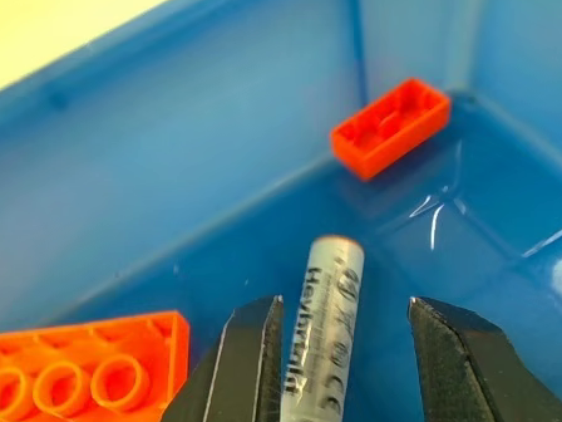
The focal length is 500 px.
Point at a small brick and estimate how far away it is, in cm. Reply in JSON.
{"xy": [392, 126], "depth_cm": 15.2}
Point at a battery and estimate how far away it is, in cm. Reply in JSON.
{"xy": [324, 339], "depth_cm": 12.4}
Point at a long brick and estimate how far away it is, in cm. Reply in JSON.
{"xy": [60, 384], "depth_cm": 12.8}
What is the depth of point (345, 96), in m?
0.150
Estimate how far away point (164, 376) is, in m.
0.124
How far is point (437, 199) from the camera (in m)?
0.151
